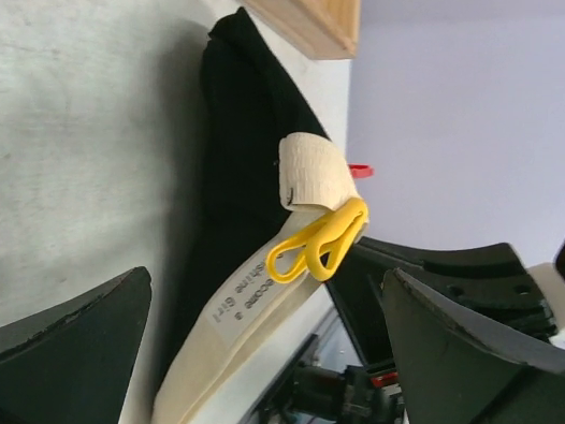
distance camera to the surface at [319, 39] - 42.8 cm
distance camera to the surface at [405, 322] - 12.2 cm
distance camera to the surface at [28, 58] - 18.2 cm
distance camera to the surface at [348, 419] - 48.6 cm
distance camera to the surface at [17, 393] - 7.4 cm
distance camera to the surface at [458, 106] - 69.9 cm
